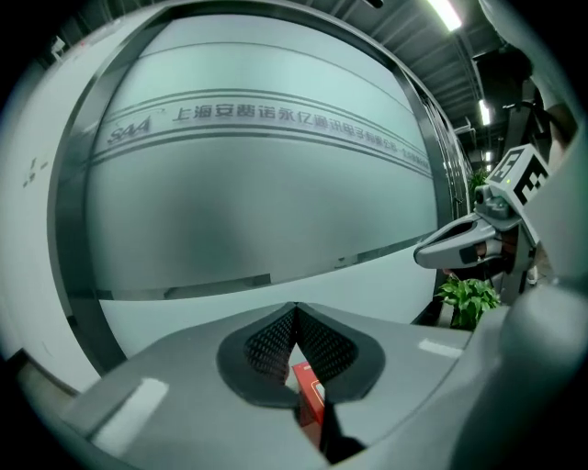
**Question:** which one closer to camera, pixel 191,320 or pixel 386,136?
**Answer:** pixel 191,320

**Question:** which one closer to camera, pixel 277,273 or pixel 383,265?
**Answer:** pixel 277,273

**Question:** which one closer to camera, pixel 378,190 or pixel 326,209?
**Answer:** pixel 326,209

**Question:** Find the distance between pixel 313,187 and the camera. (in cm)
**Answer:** about 41.6 cm

